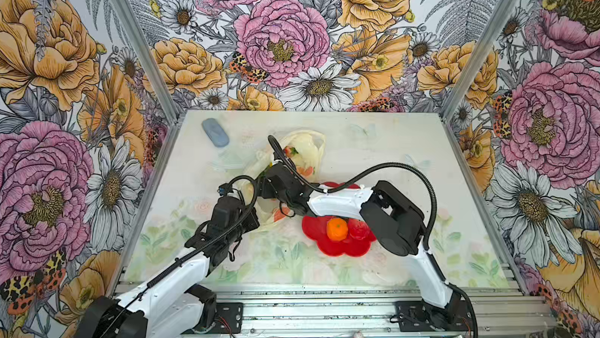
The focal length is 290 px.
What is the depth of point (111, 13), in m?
0.87
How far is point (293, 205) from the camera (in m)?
0.74
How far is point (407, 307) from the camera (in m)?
0.76
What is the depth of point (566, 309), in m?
0.72
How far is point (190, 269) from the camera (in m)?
0.55
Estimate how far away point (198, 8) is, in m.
0.93
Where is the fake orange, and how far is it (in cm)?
(337, 229), 86.6 cm
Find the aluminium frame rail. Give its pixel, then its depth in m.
(283, 308), 0.790 m
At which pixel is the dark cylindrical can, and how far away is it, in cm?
(557, 336), 64.1 cm
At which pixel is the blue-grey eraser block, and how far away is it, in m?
(211, 127), 1.156 m
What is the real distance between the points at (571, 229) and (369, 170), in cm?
56.4
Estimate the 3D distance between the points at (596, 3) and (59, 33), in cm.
124.2
